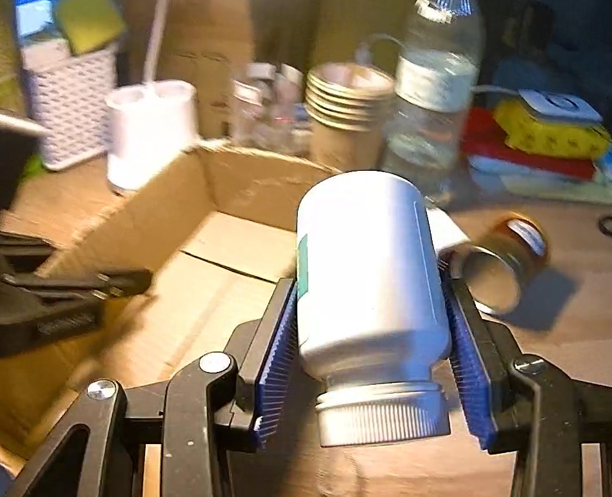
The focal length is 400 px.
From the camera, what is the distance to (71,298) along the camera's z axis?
7.00 inches

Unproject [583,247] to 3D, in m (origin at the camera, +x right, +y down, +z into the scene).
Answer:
(0.269, 0.009, 0.323)

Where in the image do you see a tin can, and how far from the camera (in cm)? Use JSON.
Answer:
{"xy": [506, 259], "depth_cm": 24.1}

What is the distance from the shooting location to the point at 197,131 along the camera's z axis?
42.2cm

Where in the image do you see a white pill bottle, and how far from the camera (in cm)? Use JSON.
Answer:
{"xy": [371, 265], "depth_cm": 9.7}

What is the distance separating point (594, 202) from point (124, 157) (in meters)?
0.520

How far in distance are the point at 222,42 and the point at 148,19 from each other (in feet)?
0.285

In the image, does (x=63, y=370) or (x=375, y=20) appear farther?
(x=375, y=20)

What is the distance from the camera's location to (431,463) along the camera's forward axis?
195mm

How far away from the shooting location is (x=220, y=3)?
0.306m

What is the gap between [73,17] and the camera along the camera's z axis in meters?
0.289

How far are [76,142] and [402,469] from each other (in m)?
0.408

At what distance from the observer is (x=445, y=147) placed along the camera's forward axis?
0.312 meters

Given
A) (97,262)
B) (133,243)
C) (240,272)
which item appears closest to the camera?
(97,262)

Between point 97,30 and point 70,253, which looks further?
point 97,30

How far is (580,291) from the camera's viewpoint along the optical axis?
284 mm

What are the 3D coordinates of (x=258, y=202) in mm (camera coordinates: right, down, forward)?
(-38, -36, 317)

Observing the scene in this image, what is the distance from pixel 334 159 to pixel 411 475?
0.251m

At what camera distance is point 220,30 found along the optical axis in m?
0.336
